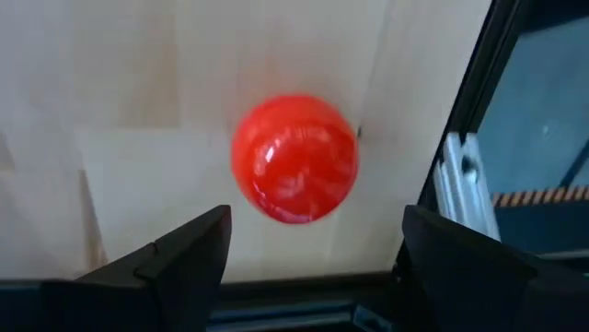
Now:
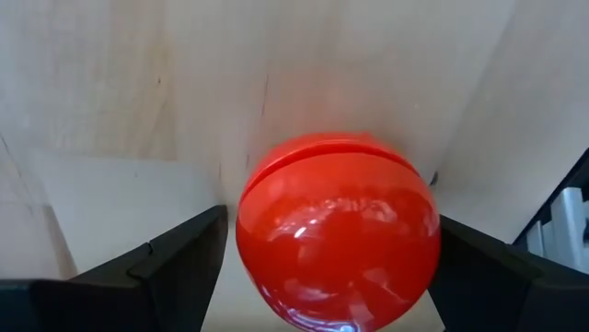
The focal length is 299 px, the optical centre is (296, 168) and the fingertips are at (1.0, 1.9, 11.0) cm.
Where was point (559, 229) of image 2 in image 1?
[448, 164]
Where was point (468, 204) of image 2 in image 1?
[387, 150]
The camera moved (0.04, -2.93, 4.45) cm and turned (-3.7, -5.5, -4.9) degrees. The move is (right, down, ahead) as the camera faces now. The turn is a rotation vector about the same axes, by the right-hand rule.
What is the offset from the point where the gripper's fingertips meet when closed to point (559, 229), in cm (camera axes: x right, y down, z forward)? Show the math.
Match in image 1: (448, 164)
Lens distortion: small
Without the rotation = (448, 164) rotated by (3.7, 5.5, 4.9) degrees = (487, 159)
Disparity in x = 487 - 559 = -72 px
Pixels from centre = 487 - 296 = 191 px
Depth = (focal length × move right - pixels from centre × move ahead) / disparity = (299 × 0.04 - 191 × 4.45) / (-72) = (11.96 - 849.95) / (-72) = -837.99 / (-72) = 11.6 cm
Right of the camera = (x - centre x) × depth / focal length = (559 - 296) × 11.6 / 299 = 10.2 cm
Down from the camera = (y - centre y) × depth / focal length = (229 - 168) × 11.6 / 299 = 2.4 cm
From the fingertips = (right, down, depth) - fingertips = (10.2, 2.4, 11.6) - (1.0, 1.9, 11.0) = (9.2, 0.5, 0.6) cm
If I closed now, would that point be between the fingertips? no
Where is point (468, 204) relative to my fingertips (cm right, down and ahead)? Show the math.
Match in image 1: (387, 150)
Lens distortion: small
Without the rotation = (387, 150) rotated by (3.7, 5.5, 4.9) degrees = (422, 139)
Disparity in y = 139 - 204 = -65 px
Pixels from centre = 139 - 168 = -29 px
Depth = (focal length × move down - pixels from centre × move ahead) / disparity = (299 × (-2.93) - (-29) × 4.45) / (-65) = (-876.07 - (-129.05)) / (-65) = -747.02 / (-65) = 11.5 cm
Right of the camera = (x - centre x) × depth / focal length = (468 - 296) × 11.5 / 299 = 6.6 cm
Down from the camera = (y - centre y) × depth / focal length = (204 - 168) × 11.5 / 299 = 1.4 cm
From the fingertips = (right, down, depth) - fingertips = (6.6, 1.4, 11.5) - (1.0, 1.9, 11.0) = (5.6, -0.5, 0.5) cm
If I closed now, would that point be between the fingertips? no
